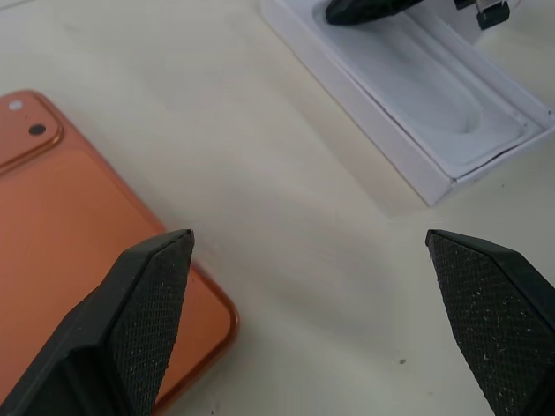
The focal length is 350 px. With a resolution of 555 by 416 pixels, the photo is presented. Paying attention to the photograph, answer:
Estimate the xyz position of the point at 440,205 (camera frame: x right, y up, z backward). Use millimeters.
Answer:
(86, 1, -183)

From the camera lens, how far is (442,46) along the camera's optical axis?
22.4cm

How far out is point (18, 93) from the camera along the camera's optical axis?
0.165 meters

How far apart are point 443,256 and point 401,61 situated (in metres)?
0.173

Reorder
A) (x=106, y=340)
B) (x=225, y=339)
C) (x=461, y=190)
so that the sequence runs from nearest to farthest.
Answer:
(x=106, y=340), (x=225, y=339), (x=461, y=190)

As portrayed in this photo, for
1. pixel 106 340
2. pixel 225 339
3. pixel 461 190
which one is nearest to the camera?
pixel 106 340

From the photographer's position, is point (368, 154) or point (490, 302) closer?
point (490, 302)

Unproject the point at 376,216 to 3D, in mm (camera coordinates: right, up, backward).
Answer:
(50, -4, -175)

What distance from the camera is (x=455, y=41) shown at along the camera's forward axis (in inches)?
8.60

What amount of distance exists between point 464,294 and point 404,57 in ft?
0.625

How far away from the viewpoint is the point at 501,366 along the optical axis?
6.8cm

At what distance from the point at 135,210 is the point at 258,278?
6.0 centimetres

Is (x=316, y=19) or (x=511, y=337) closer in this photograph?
(x=511, y=337)

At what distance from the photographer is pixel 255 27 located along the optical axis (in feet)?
0.764

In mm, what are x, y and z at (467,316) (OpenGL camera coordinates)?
(45, -26, -81)

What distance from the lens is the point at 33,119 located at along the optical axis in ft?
0.522

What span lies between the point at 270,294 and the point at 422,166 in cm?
10.1

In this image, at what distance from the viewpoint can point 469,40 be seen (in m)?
0.252

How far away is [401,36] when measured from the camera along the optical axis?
0.233m

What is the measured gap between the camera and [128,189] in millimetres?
152

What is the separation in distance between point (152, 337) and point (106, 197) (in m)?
0.094

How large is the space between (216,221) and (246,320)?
0.048 metres

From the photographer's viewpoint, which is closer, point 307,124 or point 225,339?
point 225,339
